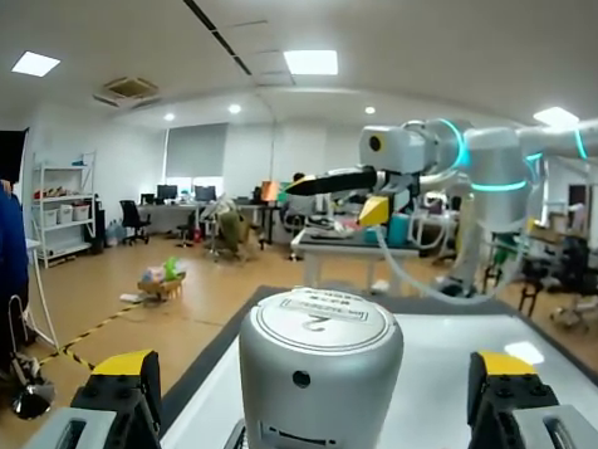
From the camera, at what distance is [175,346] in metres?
1.526

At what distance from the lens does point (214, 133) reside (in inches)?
194.93

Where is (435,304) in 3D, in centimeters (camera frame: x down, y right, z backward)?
(18.9, 32.2, -55.2)

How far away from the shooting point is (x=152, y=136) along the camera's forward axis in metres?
4.922

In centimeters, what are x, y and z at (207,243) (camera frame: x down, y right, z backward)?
(31.5, -160.3, -448.7)

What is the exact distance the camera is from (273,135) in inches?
191.25

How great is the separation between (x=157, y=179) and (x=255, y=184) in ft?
7.565

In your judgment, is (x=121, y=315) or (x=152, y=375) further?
(x=121, y=315)

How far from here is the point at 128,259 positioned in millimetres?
3408

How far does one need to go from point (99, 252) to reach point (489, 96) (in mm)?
6531

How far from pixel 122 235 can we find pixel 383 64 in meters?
5.189

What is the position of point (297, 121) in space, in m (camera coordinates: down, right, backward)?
(-1.952, -0.057, -4.783)

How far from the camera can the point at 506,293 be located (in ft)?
8.219

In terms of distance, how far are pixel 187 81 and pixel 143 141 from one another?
2.268 m

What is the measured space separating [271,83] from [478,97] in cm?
300.4

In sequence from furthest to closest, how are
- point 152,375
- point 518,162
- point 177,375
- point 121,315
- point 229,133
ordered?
1. point 229,133
2. point 121,315
3. point 177,375
4. point 518,162
5. point 152,375

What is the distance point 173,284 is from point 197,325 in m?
0.613

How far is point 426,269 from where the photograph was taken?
3601 millimetres

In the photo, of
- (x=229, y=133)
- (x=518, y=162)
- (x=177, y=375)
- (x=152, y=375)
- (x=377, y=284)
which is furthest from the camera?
(x=229, y=133)

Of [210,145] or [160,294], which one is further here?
[210,145]

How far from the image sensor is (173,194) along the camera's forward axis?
16.338ft

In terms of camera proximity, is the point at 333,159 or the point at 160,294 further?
the point at 333,159

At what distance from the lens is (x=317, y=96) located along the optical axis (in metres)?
3.750
